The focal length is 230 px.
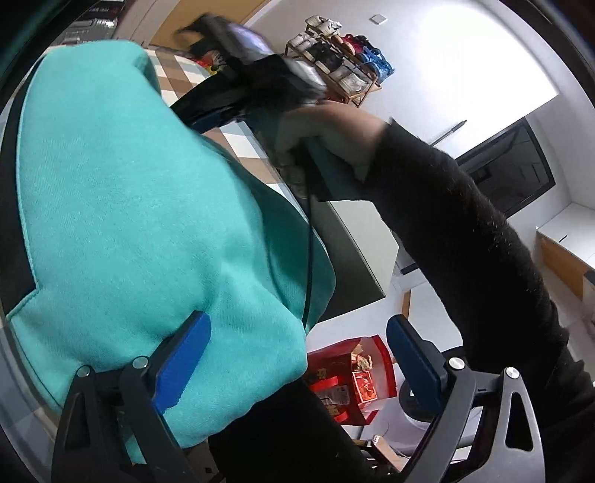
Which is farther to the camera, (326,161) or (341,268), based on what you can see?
(341,268)

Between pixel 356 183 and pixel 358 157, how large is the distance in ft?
0.076

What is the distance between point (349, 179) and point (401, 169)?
4.5 centimetres

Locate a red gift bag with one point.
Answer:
[356, 379]

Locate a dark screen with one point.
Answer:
(521, 167)

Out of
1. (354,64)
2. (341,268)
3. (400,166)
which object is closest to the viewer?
(400,166)

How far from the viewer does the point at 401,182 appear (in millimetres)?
150

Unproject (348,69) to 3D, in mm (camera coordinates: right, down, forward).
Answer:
(303, -1096, 1019)

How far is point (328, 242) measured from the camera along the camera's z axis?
0.421 meters

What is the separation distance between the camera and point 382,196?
0.165 meters

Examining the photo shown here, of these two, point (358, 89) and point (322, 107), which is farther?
point (358, 89)

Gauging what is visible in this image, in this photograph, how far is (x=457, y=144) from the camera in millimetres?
1125

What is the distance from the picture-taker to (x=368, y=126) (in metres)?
0.148

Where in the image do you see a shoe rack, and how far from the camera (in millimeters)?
(342,63), 1014 millimeters

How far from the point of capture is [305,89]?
144 millimetres

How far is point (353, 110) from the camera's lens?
153mm

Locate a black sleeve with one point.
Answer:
(465, 242)

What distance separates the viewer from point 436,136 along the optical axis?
3.869 ft

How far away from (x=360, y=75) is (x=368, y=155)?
134.8cm

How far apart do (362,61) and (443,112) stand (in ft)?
2.079

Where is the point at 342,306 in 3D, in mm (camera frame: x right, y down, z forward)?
(88, 104, 435)
